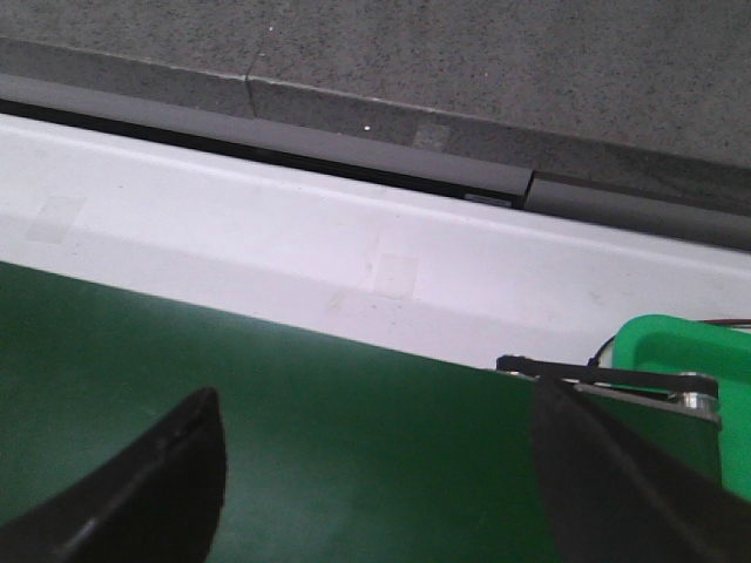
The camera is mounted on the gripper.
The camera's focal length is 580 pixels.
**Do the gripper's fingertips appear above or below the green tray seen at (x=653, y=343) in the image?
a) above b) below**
b)

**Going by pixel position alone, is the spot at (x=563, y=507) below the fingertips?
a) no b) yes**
b)

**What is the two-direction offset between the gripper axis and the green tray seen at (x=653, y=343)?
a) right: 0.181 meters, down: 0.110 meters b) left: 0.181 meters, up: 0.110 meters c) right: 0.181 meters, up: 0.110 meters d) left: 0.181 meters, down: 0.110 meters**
a)

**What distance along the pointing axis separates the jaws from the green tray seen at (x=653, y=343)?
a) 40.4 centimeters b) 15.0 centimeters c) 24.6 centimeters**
c)

